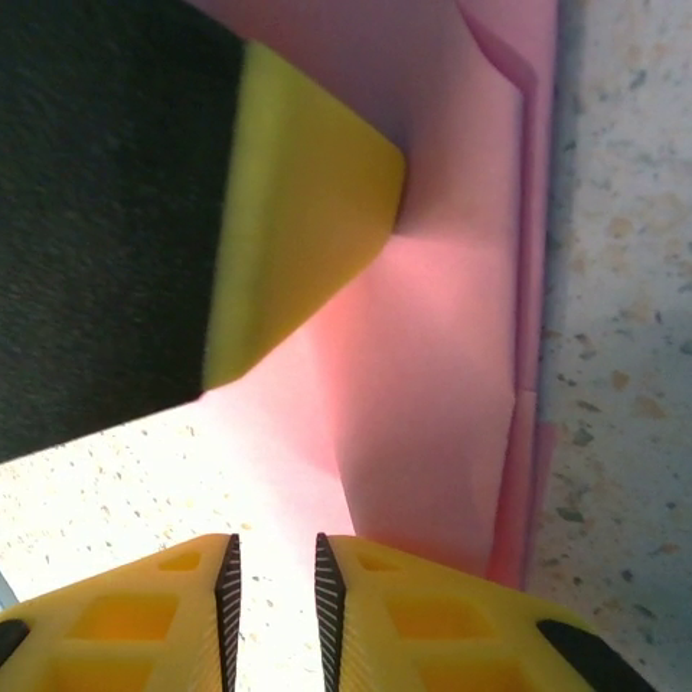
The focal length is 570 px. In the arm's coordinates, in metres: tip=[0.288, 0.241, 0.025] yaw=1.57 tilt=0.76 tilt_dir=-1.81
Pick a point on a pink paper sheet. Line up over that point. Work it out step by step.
Pink paper sheet: at (398, 402)
Spot straight below the gripper: (348, 512)
Error right in the image ≈ 0.009 m
Error up in the image ≈ 0.025 m
Image right, in the arm's axes = (cos(yaw), sin(yaw)) = (cos(1.57), sin(1.57)) = (0.001, 1.000)
Image up, in the arm's axes = (-sin(yaw), cos(yaw)) = (-1.000, 0.001)
Move = error right · image right + error up · image up = 0.009 · (0.001, 1.000) + 0.025 · (-1.000, 0.001) = (-0.025, 0.009) m
Target = tip + move = (0.288, 0.241) + (-0.025, 0.009) = (0.263, 0.250) m
Length of the move = √((-0.025)² + 0.009²) = 0.027 m
Already lined up (within 0.02 m)? 0.027 ≥ 0.02, so no
